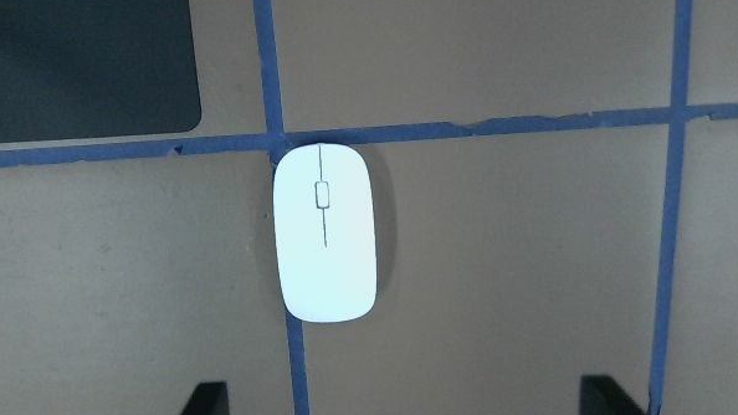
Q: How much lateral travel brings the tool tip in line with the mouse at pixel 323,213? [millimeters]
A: 33 mm left
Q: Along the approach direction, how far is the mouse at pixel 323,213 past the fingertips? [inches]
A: about 7.4 in
